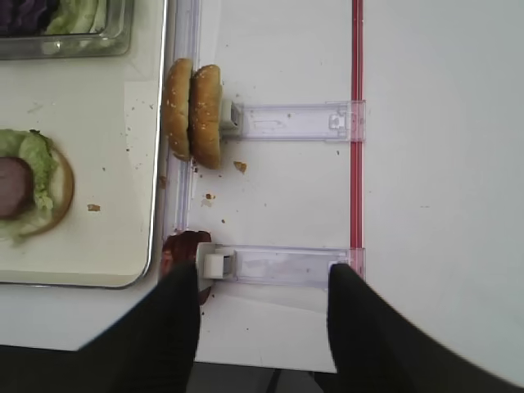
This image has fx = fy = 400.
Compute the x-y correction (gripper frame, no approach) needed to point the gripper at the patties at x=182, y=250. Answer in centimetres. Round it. 6cm to the left, 10cm down
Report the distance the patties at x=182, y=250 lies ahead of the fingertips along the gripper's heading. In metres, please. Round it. 0.18m
